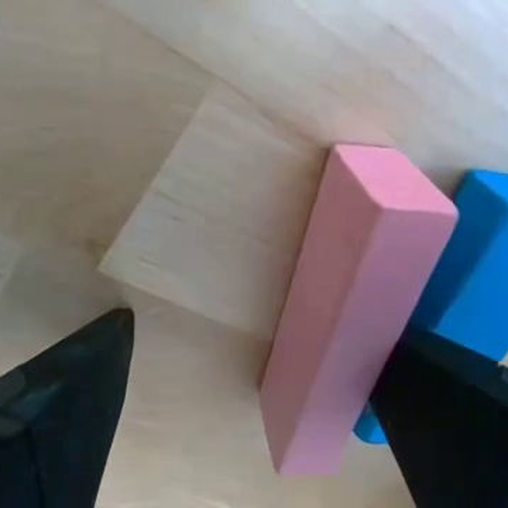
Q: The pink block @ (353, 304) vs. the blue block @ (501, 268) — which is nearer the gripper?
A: pink block
